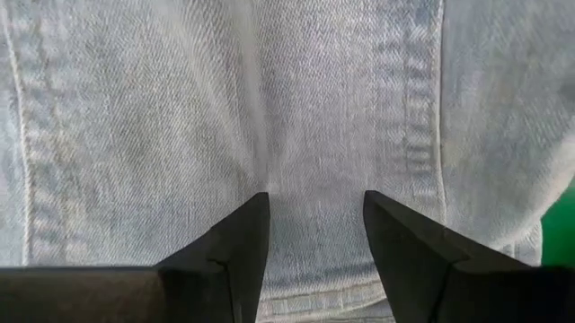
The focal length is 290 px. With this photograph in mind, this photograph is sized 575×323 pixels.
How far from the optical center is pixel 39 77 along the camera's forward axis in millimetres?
102

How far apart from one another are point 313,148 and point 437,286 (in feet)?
0.21

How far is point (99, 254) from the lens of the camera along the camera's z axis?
121 mm

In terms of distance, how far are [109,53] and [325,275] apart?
4.85 inches

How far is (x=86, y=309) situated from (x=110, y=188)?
9.4cm

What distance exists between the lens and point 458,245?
0.07 meters

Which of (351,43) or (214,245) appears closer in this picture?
(214,245)

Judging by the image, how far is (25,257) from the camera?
0.12 m

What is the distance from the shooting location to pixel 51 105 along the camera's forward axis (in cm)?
10.6

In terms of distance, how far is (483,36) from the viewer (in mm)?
97

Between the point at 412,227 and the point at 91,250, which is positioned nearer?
the point at 412,227

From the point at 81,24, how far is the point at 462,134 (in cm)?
14.5

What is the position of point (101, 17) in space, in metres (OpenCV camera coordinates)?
(-0.063, -0.049, 0.098)

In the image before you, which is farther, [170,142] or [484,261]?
[170,142]

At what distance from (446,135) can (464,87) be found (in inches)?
0.75

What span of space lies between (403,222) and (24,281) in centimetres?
7.6

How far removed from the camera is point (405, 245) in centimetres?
7.5

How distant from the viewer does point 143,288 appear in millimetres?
34

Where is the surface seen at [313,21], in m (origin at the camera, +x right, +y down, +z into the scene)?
(0.009, -0.048, 0.101)

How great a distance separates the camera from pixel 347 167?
0.12 m

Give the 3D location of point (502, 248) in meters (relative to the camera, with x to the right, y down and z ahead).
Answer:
(0.094, 0.038, 0.126)
